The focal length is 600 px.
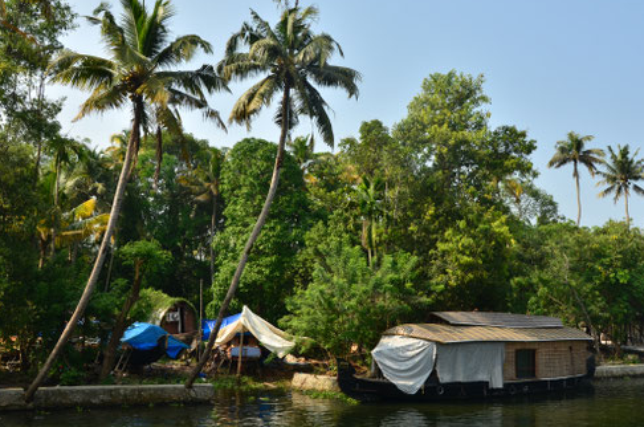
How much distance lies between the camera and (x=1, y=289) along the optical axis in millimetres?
19490

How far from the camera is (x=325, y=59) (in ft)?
72.8

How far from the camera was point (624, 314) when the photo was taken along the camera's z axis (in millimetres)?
37417

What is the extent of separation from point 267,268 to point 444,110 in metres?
13.8

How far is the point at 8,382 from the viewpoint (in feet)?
69.1

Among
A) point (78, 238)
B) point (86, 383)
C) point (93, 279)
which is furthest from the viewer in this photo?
point (78, 238)

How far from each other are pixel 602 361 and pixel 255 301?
21.0 meters

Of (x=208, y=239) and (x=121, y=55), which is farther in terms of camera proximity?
(x=208, y=239)

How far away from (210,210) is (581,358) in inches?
1131

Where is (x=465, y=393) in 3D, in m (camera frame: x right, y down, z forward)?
(5.65, 7.05, 23.33)

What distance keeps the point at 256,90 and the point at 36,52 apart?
7988mm

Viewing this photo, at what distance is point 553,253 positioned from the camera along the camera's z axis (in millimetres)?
35747

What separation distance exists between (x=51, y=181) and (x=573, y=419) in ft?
78.1

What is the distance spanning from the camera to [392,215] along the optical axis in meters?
30.8

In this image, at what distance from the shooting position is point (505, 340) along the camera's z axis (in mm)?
23941

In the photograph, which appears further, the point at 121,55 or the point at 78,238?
the point at 78,238

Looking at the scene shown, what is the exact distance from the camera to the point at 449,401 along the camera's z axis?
23073 millimetres

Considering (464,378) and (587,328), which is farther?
(587,328)

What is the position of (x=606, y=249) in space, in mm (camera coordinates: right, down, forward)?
(17184, 2201, 35482)

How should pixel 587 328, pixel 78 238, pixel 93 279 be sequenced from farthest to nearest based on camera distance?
pixel 587 328
pixel 78 238
pixel 93 279

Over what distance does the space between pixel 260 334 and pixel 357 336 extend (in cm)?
523

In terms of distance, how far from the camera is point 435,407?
21628mm

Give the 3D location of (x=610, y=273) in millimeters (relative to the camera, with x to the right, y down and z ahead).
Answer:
(17122, 3579, 34880)
